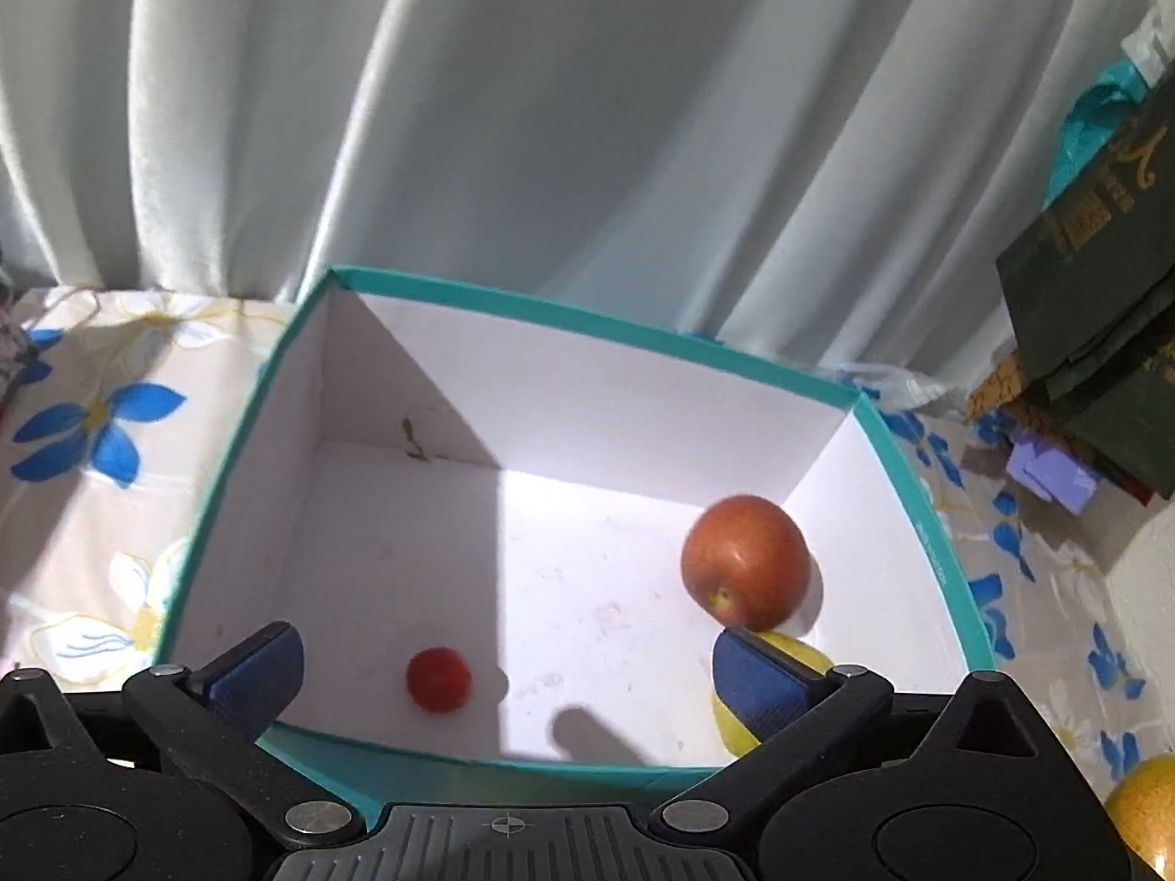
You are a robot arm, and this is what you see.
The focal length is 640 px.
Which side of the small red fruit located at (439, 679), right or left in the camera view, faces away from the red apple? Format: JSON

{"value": "left"}

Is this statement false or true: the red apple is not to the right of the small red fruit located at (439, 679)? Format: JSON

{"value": "false"}

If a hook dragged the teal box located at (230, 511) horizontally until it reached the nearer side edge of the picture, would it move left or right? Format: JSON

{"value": "left"}

